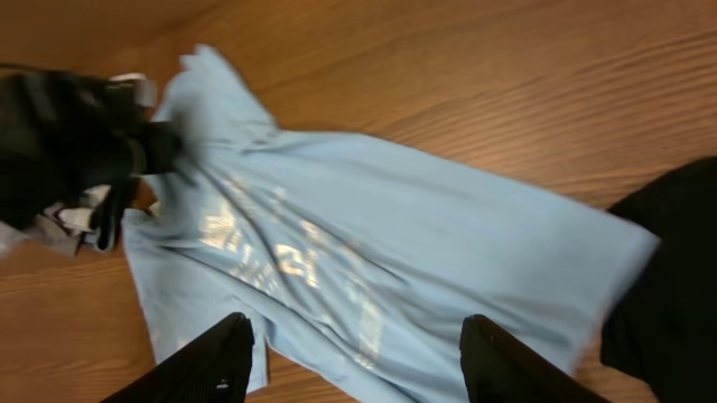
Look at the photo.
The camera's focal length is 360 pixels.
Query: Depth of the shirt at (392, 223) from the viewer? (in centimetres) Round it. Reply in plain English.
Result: The range from the camera to the shirt at (392, 223) is 45 centimeters.
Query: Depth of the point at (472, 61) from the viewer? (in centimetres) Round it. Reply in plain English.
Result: The range from the camera to the point at (472, 61) is 43 centimeters.
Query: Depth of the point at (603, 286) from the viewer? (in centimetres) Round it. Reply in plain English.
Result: The range from the camera to the point at (603, 286) is 36 centimeters.
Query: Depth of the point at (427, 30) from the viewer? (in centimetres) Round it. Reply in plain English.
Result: The range from the camera to the point at (427, 30) is 45 centimeters.
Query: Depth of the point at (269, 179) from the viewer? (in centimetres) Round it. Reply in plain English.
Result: The range from the camera to the point at (269, 179) is 52 centimeters.
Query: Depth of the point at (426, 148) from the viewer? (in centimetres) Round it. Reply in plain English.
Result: The range from the camera to the point at (426, 148) is 44 centimeters.
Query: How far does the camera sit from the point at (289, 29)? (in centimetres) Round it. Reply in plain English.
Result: In camera coordinates, the point at (289, 29) has a depth of 53 centimeters.
